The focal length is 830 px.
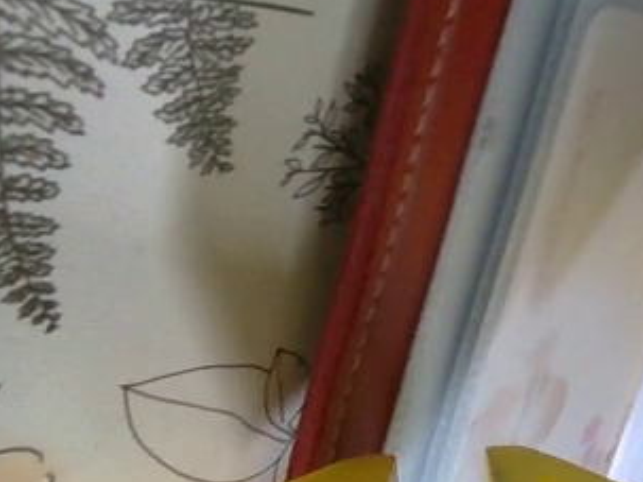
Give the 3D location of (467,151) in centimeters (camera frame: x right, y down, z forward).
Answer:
(1.6, -1.0, 8.7)

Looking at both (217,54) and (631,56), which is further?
(631,56)

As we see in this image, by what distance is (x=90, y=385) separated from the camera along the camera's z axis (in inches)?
3.06

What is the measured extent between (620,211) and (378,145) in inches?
1.83

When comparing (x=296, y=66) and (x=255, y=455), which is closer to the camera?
(x=296, y=66)

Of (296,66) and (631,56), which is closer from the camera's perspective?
(296,66)

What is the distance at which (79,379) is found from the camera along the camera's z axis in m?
0.077

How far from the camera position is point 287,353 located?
93 mm

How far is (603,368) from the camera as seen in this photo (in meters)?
0.130

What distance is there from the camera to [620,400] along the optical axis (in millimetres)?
141

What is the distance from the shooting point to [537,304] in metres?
0.107

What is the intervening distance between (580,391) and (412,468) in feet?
0.122

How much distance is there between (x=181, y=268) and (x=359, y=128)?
2.3cm

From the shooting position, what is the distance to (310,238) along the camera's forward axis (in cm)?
8.7

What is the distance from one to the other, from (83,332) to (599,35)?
0.206 feet

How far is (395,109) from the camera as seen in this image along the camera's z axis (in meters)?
0.080

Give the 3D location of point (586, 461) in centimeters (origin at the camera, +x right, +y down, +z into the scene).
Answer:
(4.6, 3.8, 14.1)

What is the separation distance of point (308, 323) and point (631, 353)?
68 mm

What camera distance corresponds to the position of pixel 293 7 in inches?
2.90

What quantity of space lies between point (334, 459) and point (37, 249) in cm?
4.3

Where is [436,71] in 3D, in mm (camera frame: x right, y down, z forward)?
(11, -17, 79)
